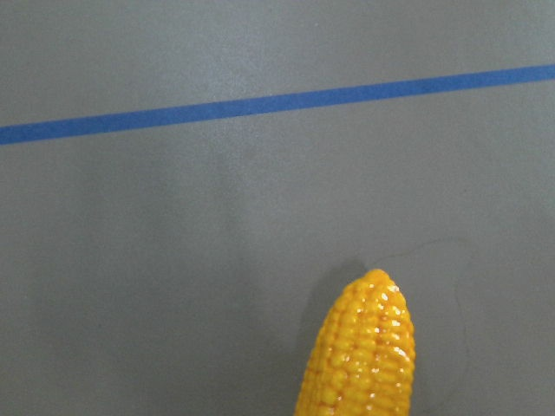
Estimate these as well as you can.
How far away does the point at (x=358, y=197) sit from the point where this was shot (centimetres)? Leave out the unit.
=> 20.8
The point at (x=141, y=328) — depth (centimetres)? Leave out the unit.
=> 18.0
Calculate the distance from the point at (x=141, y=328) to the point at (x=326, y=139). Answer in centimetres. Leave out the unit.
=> 13.2
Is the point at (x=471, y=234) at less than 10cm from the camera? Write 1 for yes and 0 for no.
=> 0
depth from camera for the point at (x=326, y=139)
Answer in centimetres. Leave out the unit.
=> 21.7
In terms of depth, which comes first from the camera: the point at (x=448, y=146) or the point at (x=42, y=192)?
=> point at (x=42, y=192)
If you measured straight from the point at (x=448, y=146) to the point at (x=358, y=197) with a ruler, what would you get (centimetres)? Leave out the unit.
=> 6.2
